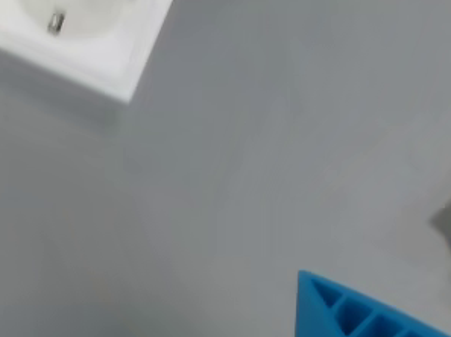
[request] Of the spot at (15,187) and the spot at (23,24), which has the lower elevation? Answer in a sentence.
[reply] It's the spot at (15,187).
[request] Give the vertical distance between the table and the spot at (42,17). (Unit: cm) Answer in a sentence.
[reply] It's 4.4 cm up.
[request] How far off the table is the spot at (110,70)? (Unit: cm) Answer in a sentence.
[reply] Its height is 4.8 cm.
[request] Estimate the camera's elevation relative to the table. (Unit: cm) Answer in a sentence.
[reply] The camera is at 34.2 cm.
